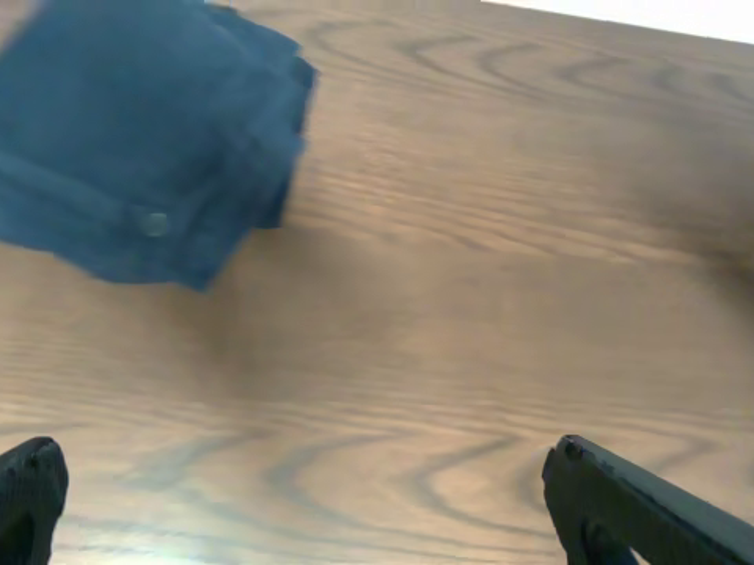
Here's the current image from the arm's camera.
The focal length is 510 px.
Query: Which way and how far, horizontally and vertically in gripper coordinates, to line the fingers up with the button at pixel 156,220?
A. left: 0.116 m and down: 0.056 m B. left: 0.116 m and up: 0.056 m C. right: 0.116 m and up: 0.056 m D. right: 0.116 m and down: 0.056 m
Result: A
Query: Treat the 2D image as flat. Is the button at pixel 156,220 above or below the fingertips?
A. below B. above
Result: B
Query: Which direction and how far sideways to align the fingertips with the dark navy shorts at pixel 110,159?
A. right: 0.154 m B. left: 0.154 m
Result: B
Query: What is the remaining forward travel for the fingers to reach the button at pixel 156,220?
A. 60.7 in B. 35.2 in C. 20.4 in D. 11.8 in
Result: D
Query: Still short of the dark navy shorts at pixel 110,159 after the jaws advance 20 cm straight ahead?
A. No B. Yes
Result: B
